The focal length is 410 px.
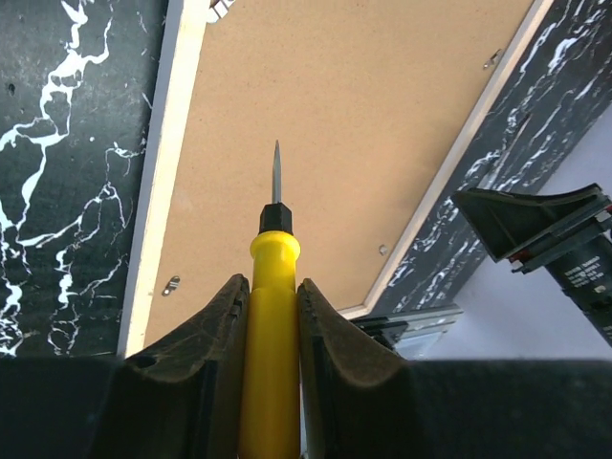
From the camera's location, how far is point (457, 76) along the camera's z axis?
0.39 metres

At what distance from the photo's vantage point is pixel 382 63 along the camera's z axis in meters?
0.33

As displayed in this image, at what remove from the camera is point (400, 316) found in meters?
0.72

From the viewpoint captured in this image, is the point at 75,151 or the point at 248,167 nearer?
the point at 75,151

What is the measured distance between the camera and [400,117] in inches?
14.79

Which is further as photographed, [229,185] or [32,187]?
[229,185]

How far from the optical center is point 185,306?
0.37m

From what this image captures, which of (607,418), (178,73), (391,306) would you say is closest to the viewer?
(607,418)

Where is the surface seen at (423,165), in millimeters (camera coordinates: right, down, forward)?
(123, -67, 446)

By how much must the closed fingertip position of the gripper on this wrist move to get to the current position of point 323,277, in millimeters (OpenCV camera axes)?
(32, 36, 324)

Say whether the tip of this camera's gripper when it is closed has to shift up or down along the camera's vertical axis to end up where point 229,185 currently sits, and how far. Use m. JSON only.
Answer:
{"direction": "up", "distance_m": 0.052}

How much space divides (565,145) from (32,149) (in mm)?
701

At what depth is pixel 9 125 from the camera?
21.4 cm

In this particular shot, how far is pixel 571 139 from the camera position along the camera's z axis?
64.6 centimetres

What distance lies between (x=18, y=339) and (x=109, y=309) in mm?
69

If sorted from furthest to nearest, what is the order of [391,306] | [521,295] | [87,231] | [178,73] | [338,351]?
[521,295] > [391,306] > [87,231] > [178,73] > [338,351]

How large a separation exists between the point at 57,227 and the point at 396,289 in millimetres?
485

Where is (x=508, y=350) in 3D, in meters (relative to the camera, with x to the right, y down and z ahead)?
(0.385, 0.231, 0.810)

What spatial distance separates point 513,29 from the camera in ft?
1.28

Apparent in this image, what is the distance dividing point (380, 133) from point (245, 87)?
0.488 feet

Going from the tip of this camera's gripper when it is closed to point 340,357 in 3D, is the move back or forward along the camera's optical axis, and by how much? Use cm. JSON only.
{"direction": "back", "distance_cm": 7.0}

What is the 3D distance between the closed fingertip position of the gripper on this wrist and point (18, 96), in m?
0.18

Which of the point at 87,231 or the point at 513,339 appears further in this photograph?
the point at 513,339

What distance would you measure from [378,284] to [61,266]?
0.38 m

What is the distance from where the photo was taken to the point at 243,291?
0.406ft

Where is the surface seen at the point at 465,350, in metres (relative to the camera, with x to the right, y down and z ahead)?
(0.329, 0.251, 0.874)

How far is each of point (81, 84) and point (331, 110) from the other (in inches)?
7.00
